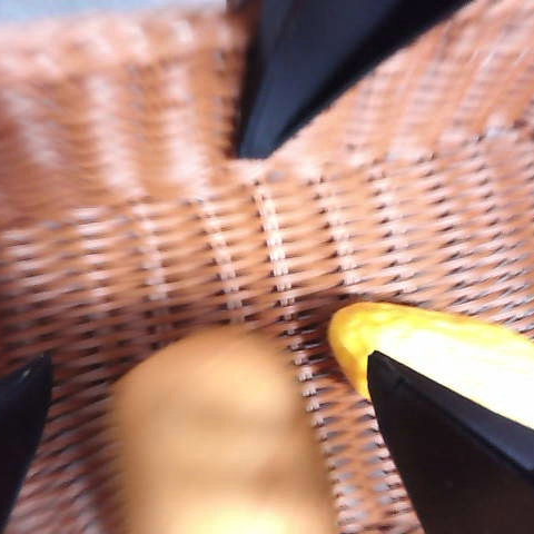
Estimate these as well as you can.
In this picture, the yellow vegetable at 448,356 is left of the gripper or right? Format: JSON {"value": "right"}
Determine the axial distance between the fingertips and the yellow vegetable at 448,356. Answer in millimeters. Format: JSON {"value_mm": 29}
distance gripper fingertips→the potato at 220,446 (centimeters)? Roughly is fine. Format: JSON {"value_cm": 2}
